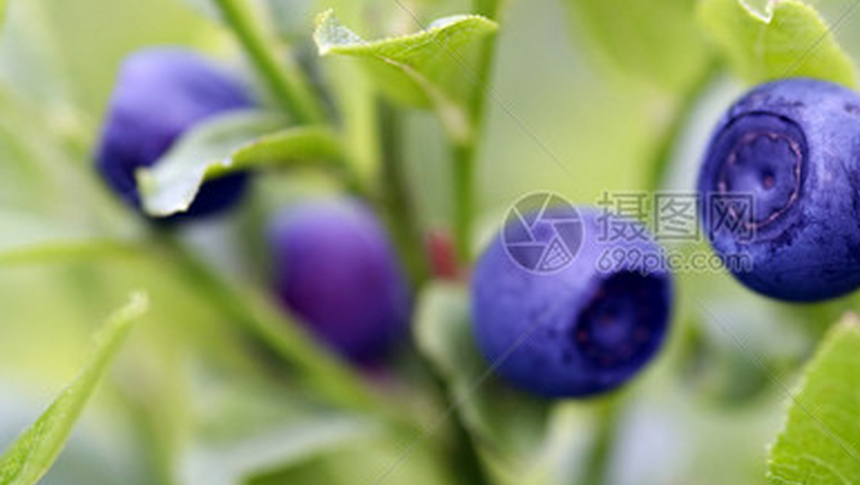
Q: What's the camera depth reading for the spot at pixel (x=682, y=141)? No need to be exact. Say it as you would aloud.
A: Nine centimetres.
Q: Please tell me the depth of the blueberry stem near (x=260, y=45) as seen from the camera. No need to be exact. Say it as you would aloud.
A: Eight centimetres.
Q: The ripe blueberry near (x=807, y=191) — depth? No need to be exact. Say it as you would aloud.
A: Seven centimetres.
